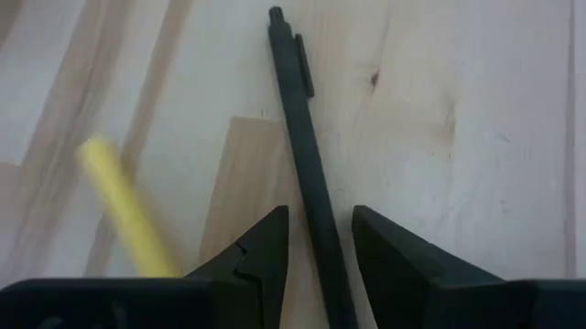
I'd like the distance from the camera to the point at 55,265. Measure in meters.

approx. 0.116 meters

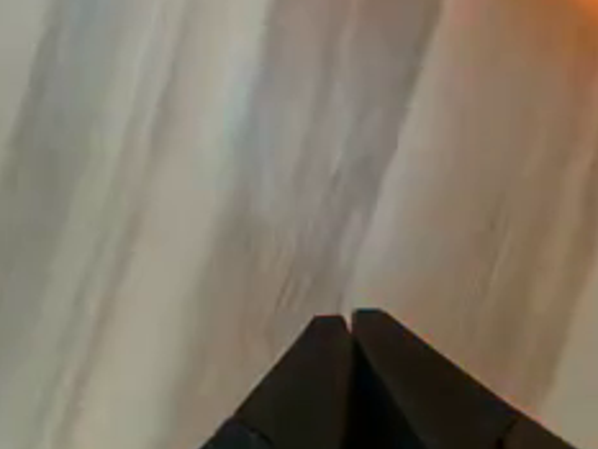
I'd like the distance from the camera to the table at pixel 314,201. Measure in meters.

approx. 0.177 meters

